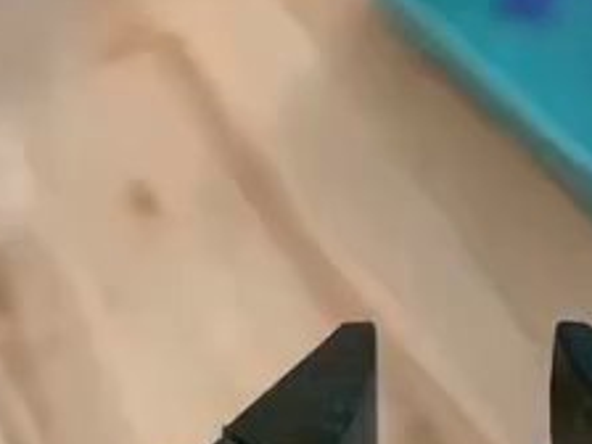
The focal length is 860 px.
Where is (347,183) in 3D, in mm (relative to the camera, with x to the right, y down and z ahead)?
(21, -15, 335)

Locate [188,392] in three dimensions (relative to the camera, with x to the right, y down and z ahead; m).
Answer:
(-0.037, 0.061, 0.313)

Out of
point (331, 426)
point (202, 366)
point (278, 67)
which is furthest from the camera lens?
point (278, 67)

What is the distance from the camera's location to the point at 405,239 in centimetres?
32.0

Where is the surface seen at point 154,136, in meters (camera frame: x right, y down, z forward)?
(-0.056, -0.035, 0.361)

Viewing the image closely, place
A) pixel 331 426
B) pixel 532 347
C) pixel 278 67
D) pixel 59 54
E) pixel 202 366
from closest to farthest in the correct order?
pixel 331 426 < pixel 532 347 < pixel 202 366 < pixel 278 67 < pixel 59 54

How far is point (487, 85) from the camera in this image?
0.296m

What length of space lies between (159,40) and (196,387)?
0.155 meters

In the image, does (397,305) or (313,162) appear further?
(313,162)

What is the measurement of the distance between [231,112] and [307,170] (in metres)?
0.044

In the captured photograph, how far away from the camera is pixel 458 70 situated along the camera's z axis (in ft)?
1.026

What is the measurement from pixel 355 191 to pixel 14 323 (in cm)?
13.8

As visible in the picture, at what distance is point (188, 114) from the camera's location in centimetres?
36.3

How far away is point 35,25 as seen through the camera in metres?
0.399

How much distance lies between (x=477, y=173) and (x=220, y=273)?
10.5 cm

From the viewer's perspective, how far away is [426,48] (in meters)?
0.335

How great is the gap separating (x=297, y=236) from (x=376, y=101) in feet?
0.215

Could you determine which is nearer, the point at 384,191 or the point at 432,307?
the point at 432,307

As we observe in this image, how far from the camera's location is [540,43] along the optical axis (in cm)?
34.0

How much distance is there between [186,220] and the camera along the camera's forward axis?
34.2 centimetres

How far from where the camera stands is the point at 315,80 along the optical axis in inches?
14.08

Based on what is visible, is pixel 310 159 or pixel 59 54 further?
pixel 59 54

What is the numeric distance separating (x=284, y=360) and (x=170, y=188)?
3.42 inches
